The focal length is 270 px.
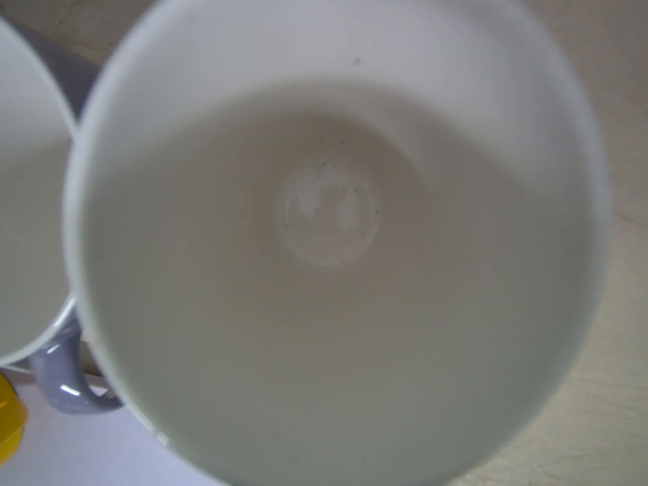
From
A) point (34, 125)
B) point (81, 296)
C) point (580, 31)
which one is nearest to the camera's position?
point (81, 296)

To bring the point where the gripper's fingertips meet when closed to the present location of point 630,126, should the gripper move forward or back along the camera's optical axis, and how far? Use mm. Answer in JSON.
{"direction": "forward", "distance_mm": 37}

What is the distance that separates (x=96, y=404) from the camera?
92 millimetres

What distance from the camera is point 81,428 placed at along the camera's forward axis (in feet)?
0.566

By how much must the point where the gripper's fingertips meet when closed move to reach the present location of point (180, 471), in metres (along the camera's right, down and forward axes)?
(-0.088, 0.086, 0.078)

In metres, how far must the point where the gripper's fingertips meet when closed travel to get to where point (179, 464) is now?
0.143

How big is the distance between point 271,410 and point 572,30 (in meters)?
0.191

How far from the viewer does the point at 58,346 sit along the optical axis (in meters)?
0.082

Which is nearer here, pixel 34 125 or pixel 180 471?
pixel 34 125

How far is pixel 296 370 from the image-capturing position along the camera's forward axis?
76mm

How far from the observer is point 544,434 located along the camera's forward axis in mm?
158

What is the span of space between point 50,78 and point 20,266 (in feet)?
0.264

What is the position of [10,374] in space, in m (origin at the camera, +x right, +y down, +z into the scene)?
(-0.199, 0.078, 0.169)

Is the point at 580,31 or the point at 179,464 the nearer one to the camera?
the point at 580,31

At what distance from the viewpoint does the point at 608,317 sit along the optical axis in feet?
0.479

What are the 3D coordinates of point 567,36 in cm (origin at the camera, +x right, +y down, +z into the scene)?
(11.3, -9.0, 12.8)

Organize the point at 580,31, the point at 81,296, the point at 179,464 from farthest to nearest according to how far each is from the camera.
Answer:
the point at 179,464 → the point at 580,31 → the point at 81,296

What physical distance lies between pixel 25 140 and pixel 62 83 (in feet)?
0.237

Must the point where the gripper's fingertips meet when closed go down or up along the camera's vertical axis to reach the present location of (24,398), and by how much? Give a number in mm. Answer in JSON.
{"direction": "down", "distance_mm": 44}

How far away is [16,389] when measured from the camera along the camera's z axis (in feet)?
0.560

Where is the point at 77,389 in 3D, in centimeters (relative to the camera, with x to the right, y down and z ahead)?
(-8.0, 4.4, 8.7)

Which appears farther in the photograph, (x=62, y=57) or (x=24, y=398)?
(x=24, y=398)

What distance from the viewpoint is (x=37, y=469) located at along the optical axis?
180mm

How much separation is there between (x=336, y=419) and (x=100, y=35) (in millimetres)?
197

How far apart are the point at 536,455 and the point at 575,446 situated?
21 millimetres

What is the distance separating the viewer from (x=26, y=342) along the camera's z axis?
7.3 cm

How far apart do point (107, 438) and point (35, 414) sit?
5.0cm
